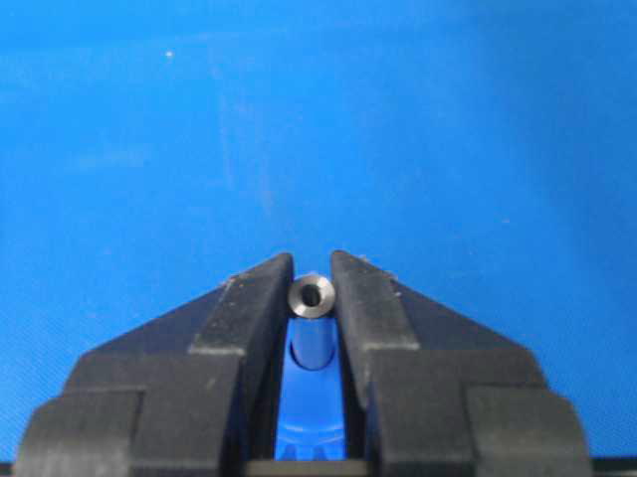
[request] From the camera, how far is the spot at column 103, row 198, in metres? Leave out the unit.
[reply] 0.261
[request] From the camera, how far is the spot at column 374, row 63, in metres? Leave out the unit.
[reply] 0.307
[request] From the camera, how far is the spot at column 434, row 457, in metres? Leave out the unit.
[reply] 0.068
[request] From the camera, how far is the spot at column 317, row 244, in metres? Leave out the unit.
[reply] 0.255
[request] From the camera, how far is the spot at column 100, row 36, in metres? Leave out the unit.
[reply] 0.306
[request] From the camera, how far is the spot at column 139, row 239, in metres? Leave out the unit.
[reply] 0.252
